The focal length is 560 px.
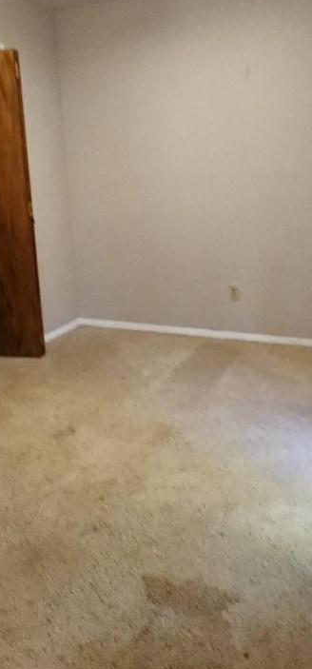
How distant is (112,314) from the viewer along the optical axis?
15.0ft

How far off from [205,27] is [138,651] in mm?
3615

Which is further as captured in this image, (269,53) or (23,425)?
(269,53)

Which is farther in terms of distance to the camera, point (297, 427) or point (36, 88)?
point (36, 88)

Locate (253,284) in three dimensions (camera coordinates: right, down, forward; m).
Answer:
(0.70, -0.37, 3.97)

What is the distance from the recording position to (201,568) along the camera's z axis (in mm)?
1870

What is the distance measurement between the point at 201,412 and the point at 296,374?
787 mm

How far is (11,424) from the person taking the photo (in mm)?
2957

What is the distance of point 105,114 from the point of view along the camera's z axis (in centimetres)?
410

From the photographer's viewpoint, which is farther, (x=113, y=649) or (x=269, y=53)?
(x=269, y=53)

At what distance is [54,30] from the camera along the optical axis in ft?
13.4

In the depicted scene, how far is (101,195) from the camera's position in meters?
4.31

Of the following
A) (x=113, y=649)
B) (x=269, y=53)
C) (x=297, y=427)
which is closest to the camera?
(x=113, y=649)

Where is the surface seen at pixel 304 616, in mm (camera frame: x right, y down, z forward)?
(429, 802, 1668)

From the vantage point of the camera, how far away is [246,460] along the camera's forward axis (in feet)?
8.28

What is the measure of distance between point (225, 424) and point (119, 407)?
606mm

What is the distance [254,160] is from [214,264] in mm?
788

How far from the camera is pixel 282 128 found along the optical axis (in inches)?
142

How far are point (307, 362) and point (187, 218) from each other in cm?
134

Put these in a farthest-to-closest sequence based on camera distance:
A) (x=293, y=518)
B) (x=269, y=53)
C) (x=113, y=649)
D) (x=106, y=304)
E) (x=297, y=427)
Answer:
1. (x=106, y=304)
2. (x=269, y=53)
3. (x=297, y=427)
4. (x=293, y=518)
5. (x=113, y=649)

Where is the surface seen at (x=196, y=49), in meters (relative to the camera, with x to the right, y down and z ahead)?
(0.28, -1.97, 3.70)

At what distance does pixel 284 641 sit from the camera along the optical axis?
5.21 ft

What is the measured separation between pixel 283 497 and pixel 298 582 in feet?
1.54
